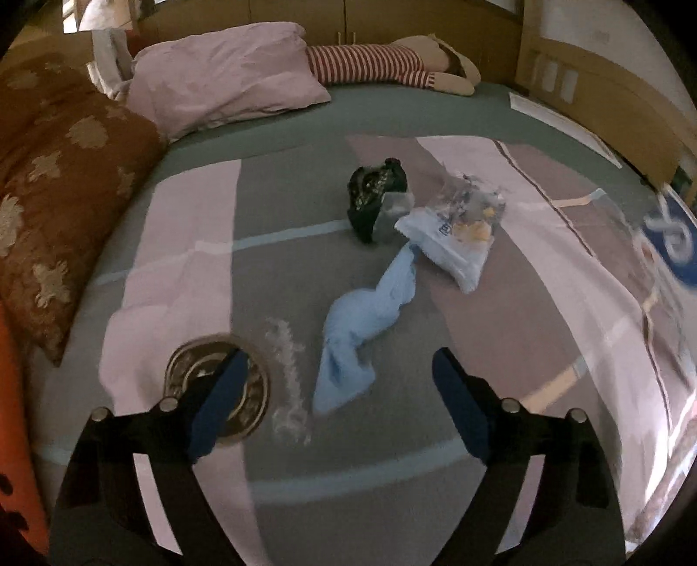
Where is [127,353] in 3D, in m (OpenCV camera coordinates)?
(-0.171, 0.059, 0.163)

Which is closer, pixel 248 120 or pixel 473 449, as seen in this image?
pixel 473 449

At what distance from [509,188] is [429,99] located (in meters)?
0.442

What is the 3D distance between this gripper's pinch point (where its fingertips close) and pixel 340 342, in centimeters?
2.2

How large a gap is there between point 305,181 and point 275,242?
0.333ft

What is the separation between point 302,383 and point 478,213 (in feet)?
0.711

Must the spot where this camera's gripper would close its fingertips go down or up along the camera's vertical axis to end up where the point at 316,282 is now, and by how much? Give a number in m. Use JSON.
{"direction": "up", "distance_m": 0.034}

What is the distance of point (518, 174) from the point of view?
12.49 inches

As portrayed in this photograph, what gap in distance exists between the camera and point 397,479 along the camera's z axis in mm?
121

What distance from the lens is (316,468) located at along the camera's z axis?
127 mm

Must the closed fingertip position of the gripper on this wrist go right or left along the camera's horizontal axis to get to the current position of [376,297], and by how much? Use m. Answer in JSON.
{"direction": "right", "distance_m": 0.024}

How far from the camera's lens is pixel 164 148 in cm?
38.6

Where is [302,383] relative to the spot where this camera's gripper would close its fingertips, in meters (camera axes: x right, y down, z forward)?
(-0.022, 0.030, 0.030)

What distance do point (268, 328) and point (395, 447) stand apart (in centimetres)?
11.7

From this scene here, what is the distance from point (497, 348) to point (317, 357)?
13.1 cm

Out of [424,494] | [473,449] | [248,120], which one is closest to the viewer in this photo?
[473,449]

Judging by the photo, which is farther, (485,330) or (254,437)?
(485,330)

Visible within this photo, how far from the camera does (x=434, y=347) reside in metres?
0.172

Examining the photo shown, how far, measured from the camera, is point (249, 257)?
226 millimetres

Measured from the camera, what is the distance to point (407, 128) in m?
0.405

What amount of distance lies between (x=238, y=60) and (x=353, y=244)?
0.563 metres

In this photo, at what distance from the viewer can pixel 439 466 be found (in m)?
0.123

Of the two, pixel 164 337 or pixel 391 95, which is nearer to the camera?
pixel 164 337

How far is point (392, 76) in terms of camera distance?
2.100 ft

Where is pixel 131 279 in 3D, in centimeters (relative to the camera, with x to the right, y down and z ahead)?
(-20.9, -0.1, 21.3)

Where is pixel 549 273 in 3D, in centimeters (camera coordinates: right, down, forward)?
(21.1, -0.7, 20.6)

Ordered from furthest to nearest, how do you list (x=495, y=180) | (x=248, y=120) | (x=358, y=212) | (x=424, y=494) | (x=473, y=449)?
(x=248, y=120) → (x=495, y=180) → (x=358, y=212) → (x=424, y=494) → (x=473, y=449)
